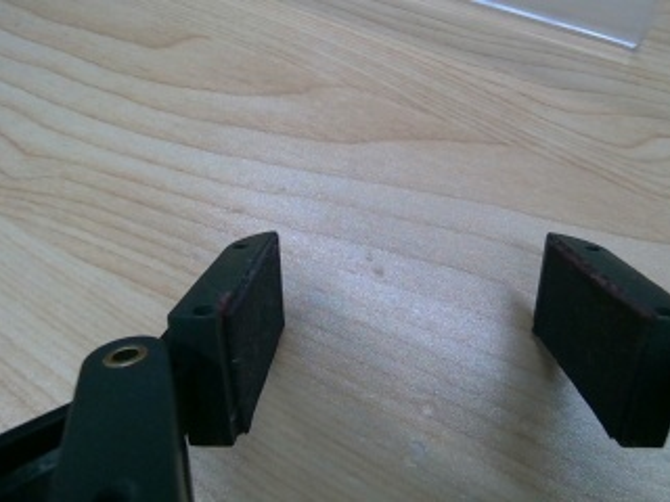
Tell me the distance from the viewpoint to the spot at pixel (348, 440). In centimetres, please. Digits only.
10.0

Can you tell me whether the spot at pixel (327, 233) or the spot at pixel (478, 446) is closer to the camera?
spot at pixel (478, 446)

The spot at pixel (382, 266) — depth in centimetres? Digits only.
12.0

